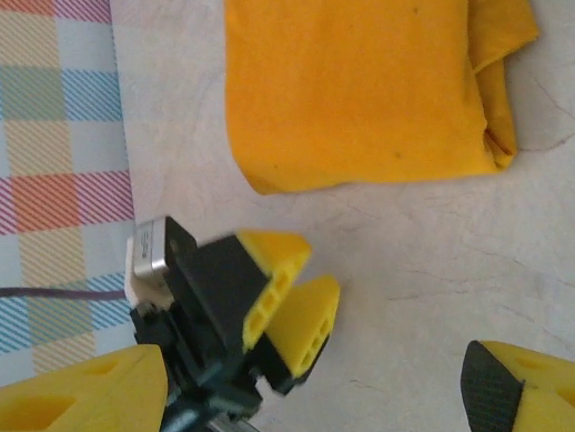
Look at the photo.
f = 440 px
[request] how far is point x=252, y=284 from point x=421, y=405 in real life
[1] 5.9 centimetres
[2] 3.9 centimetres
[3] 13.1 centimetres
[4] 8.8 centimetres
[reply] [3]
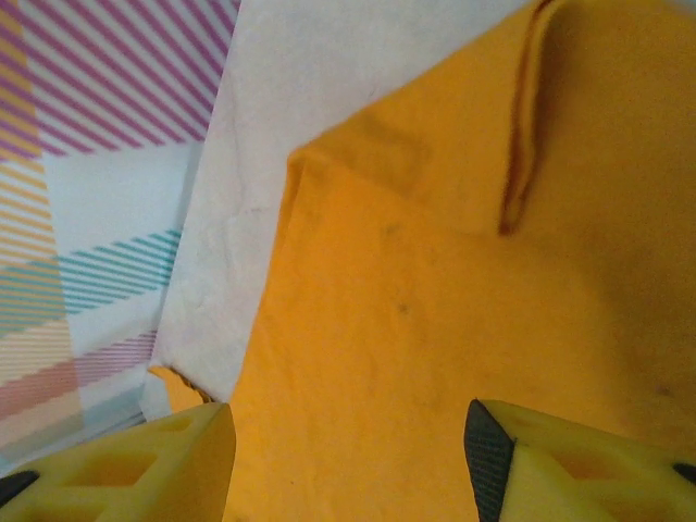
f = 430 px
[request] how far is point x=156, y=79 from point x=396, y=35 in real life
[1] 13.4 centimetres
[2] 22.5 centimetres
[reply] [1]
